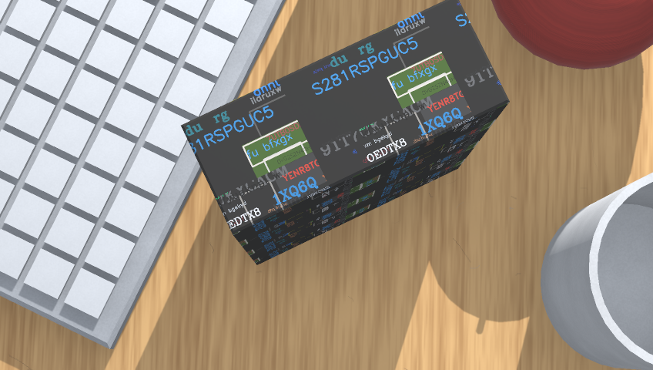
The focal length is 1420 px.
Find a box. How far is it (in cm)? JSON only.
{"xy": [349, 130], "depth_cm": 44.6}
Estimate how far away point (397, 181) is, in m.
0.54
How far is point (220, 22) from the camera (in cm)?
60.8
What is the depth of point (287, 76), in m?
0.45
